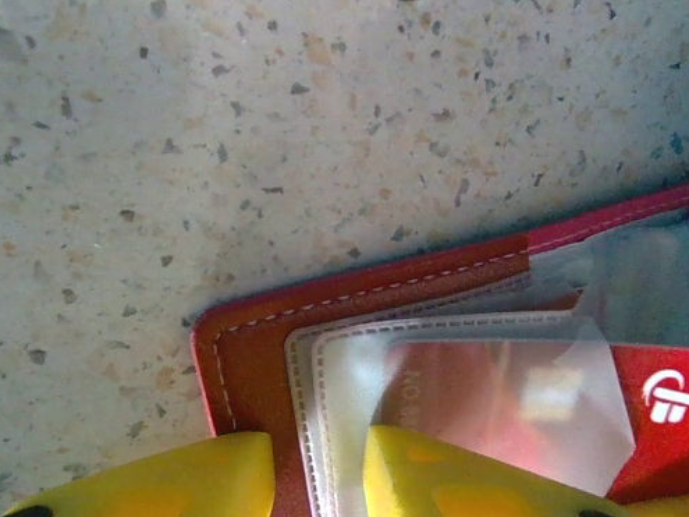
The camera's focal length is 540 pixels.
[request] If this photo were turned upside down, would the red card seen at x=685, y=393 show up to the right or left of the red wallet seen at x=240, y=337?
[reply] left
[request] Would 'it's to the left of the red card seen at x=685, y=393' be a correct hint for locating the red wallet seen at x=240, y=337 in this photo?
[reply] yes
